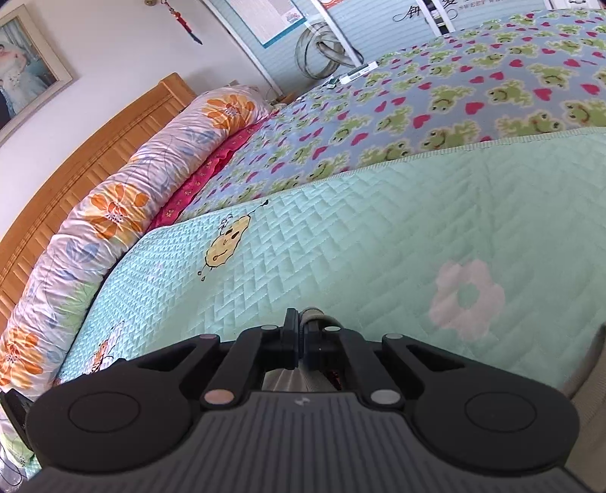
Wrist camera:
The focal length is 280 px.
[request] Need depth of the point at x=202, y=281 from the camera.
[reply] roughly 35.5 cm
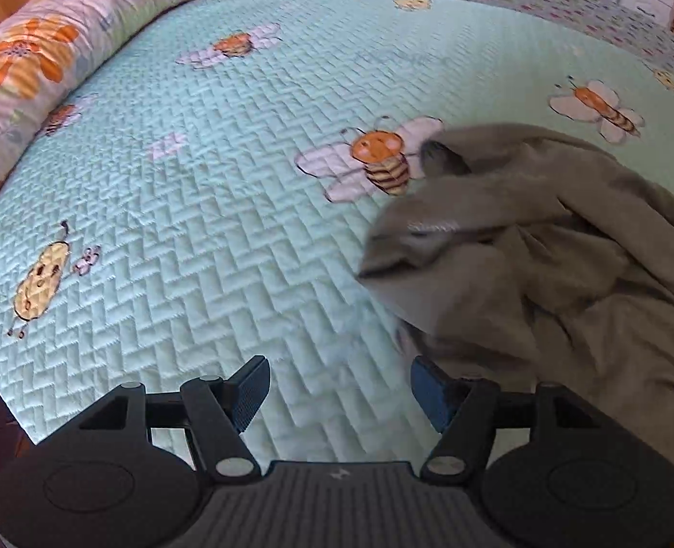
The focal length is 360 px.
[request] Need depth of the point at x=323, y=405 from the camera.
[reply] roughly 20.2 cm
